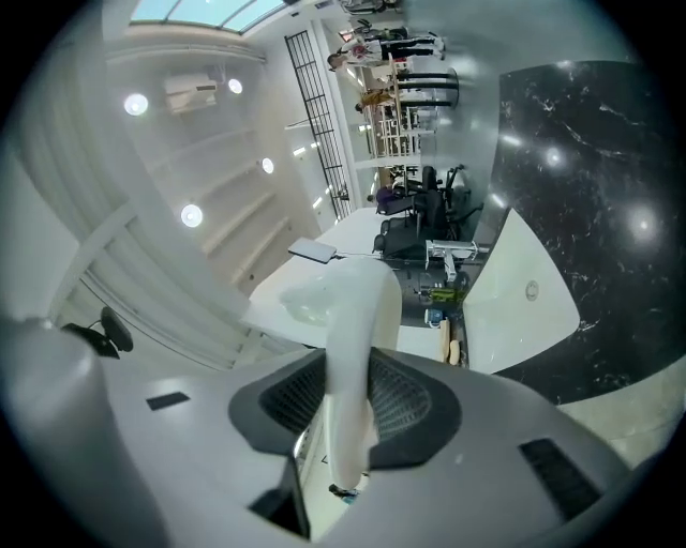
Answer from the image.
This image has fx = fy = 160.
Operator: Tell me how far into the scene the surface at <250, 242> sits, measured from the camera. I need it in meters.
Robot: 5.729
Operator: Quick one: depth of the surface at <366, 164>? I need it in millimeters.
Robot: 5109
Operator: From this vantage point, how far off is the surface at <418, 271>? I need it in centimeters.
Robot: 168.5
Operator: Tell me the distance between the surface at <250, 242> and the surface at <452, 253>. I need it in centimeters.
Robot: 667.4
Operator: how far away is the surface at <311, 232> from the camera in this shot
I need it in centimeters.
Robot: 761.5
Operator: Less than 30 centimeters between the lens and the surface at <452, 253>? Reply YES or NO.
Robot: NO
